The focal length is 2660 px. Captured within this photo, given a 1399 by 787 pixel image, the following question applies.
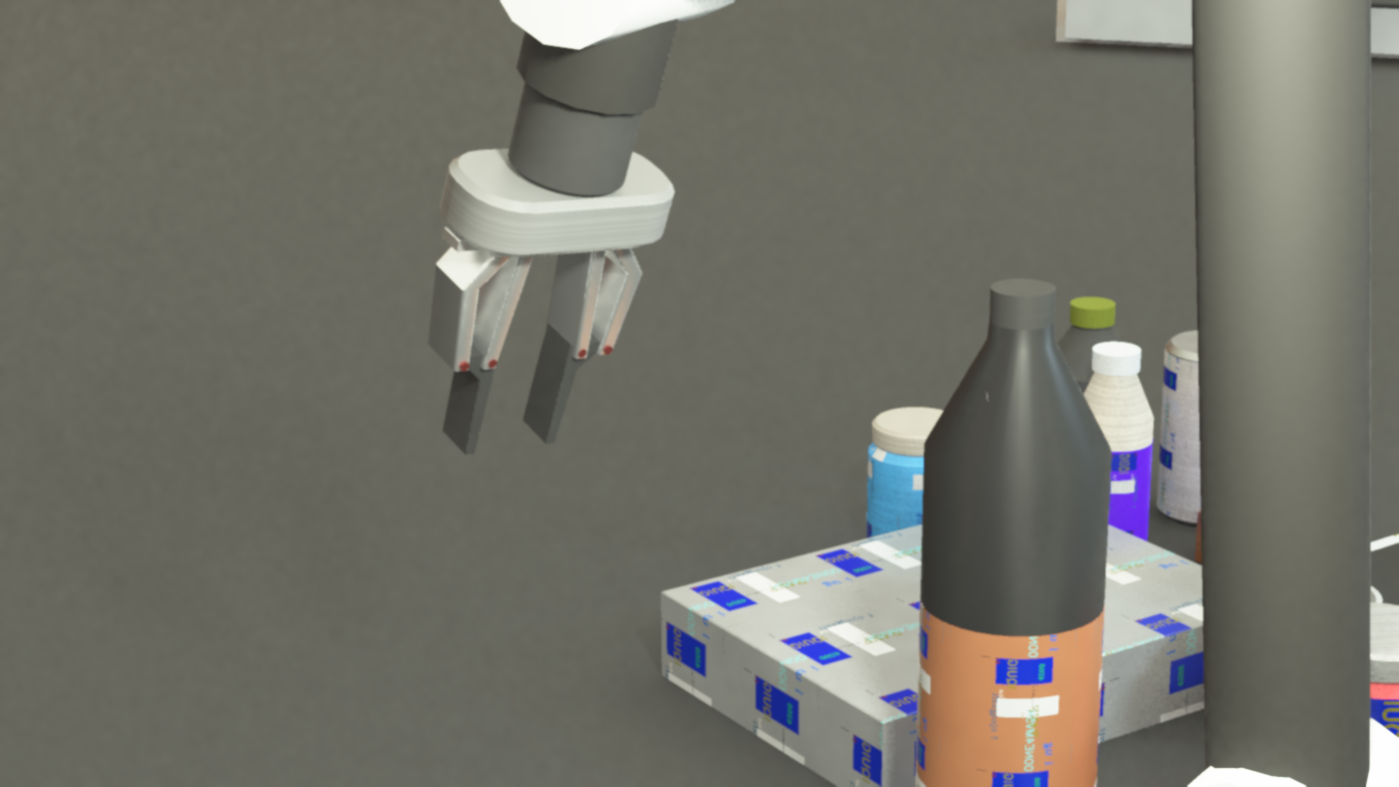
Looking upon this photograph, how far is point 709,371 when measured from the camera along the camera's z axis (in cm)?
212.2

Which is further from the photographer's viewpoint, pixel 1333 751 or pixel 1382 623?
pixel 1382 623

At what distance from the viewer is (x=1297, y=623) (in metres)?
1.018

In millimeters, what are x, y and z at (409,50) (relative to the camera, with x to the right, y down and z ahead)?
(-369, -436, 3384)

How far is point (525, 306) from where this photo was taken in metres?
2.297

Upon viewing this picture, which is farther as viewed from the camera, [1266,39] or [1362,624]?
[1362,624]

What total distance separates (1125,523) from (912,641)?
10.51 inches

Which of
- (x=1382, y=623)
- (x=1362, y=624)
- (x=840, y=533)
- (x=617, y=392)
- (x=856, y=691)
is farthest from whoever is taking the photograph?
(x=617, y=392)

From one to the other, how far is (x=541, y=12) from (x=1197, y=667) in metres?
0.607

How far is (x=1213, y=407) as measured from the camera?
101.4 cm

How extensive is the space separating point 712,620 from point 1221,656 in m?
0.509

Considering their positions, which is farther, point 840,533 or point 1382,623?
point 840,533

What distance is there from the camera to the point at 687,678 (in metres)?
1.543

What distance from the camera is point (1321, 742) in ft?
3.385

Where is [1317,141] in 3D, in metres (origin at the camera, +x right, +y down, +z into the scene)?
(0.225, -0.092, 0.967)

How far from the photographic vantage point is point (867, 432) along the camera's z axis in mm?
1978

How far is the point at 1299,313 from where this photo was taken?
38.74 inches

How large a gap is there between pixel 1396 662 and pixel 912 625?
1.102ft

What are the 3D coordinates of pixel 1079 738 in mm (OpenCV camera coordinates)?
(181, 164, 1265)

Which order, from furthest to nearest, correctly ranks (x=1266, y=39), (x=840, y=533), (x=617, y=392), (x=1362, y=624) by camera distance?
(x=617, y=392)
(x=840, y=533)
(x=1362, y=624)
(x=1266, y=39)

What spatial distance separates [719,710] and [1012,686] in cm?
30.9

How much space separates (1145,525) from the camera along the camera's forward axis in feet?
5.594

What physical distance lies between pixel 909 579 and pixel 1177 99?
164.2 centimetres
